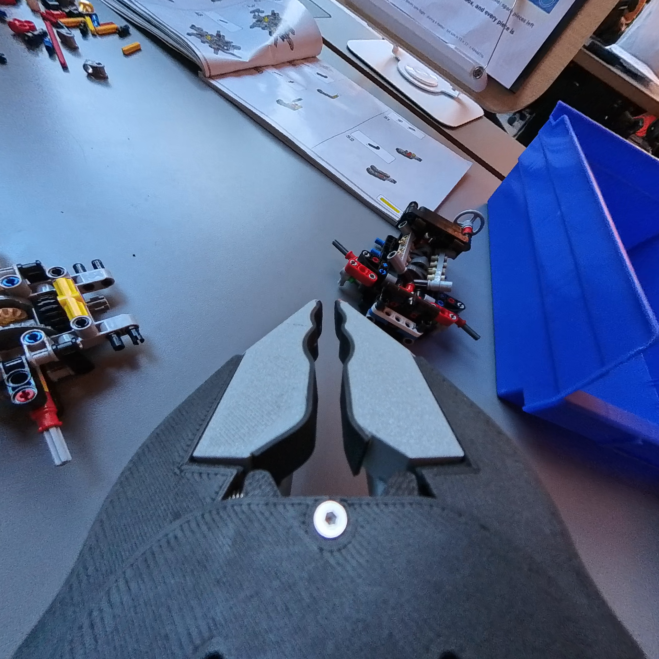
the point at column 25, row 389 camera depth: 11 cm
point-to-point distance the point at column 25, row 389–the point at column 631, row 614: 33 cm
depth at the point at column 162, row 19: 29 cm
the point at column 174, row 68 → the point at column 437, row 432 length: 40 cm
straight-line distance the point at column 162, row 19 to the point at column 142, row 1: 4 cm
the point at column 631, row 614 distance to camera: 16 cm
